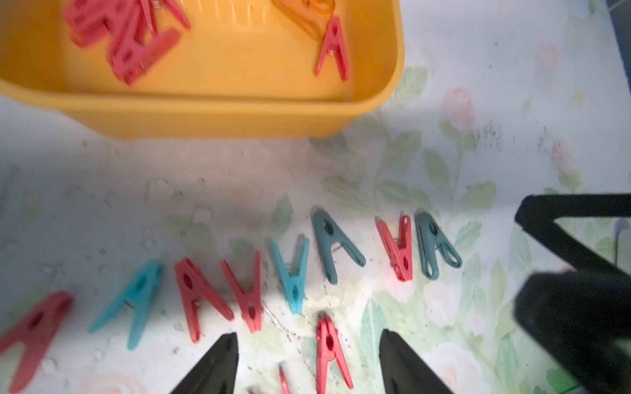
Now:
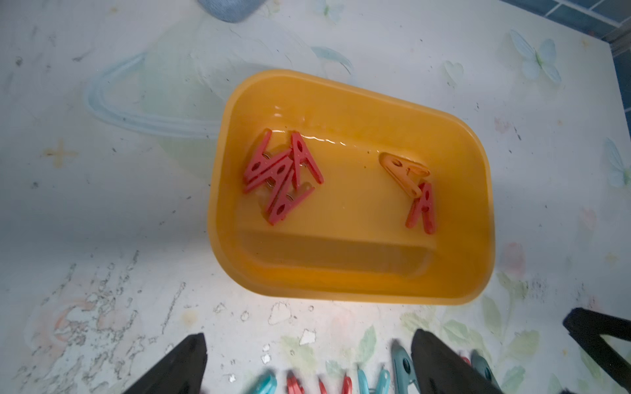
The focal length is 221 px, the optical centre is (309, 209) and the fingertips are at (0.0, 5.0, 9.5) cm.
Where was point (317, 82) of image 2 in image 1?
out of view
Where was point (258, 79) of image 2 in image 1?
out of view
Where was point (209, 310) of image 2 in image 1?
[59, 196]
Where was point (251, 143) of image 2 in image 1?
out of view
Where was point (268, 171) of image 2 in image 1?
[101, 8]
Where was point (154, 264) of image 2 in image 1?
out of view
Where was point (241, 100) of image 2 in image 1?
out of view
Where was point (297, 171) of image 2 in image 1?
[146, 8]
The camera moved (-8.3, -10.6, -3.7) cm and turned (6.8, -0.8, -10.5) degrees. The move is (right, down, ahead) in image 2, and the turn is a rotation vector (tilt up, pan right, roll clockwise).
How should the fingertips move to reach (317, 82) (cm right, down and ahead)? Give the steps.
In image 1: out of view, so can't triangulate
Estimated depth ≈ 18.7 cm
Right of the camera ≈ 0.7 cm
Down from the camera ≈ -10.1 cm
Offset = (right, down, depth) - fingertips = (0.7, -10.1, 18.7) - (0.0, 5.0, 9.5) = (0.7, -15.1, 9.2) cm
If I closed now, would that point be between the fingertips? no
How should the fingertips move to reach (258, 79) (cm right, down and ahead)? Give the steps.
In image 1: out of view, so can't triangulate
Estimated depth ≈ 17.1 cm
Right of the camera ≈ -4.0 cm
Down from the camera ≈ -9.4 cm
Offset = (right, down, depth) - fingertips = (-4.0, -9.4, 17.1) - (0.0, 5.0, 9.5) = (-4.0, -14.4, 7.6) cm
If I closed now, would that point be between the fingertips? no
